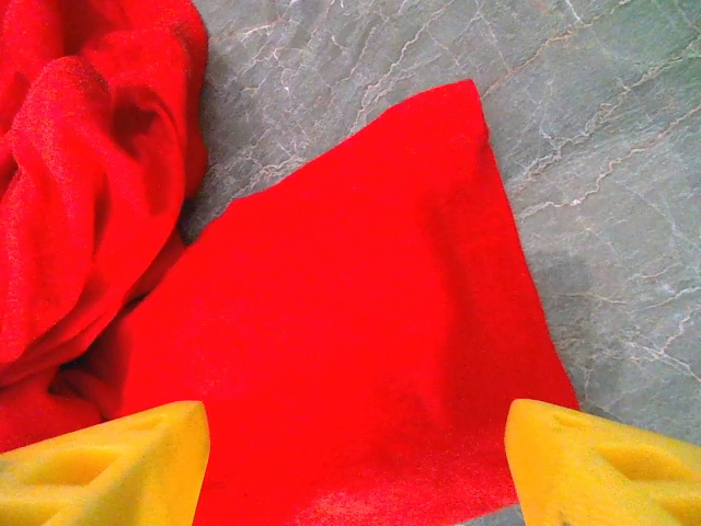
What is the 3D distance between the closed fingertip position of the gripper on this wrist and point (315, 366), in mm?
60

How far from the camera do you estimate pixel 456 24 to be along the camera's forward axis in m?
0.15

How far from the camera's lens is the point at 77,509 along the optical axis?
54 mm

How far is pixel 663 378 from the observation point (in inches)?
4.89

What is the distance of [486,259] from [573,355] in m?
0.04

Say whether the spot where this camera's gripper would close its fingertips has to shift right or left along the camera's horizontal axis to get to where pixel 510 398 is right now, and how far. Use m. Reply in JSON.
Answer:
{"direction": "right", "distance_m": 0.048}

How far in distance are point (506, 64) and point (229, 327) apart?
13.7 cm

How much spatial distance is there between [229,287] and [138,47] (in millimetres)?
111

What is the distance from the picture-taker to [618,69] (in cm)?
13.4

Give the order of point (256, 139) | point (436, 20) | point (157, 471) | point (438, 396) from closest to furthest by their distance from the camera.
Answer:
point (157, 471) < point (438, 396) < point (436, 20) < point (256, 139)

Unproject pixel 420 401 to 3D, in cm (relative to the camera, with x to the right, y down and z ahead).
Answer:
(2.1, 4.6, 13.8)

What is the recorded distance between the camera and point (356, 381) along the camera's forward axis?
14.6 centimetres

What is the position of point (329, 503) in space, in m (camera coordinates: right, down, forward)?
(-0.009, 0.083, 0.145)

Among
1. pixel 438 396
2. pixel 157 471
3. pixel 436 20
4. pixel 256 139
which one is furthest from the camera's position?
pixel 256 139

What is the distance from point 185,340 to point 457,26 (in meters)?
0.15

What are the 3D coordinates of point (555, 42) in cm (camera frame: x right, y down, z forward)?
(6.7, -7.2, 14.1)

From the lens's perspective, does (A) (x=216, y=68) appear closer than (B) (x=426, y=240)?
No

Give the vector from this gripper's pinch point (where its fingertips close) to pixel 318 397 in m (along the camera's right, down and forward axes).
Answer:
(-0.013, 0.013, 0.056)

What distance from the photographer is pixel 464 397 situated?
5.29 inches

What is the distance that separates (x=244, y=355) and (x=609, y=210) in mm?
133

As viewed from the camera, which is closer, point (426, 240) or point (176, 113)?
point (426, 240)

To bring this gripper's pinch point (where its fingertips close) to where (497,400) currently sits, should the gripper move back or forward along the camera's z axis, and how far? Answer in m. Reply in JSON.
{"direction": "forward", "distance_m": 0.039}

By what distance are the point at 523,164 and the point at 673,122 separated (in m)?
0.04

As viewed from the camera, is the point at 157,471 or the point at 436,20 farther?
the point at 436,20

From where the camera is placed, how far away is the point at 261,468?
0.15 meters

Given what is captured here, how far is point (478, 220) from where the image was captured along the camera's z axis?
0.469ft

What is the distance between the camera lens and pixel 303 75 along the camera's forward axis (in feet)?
0.58
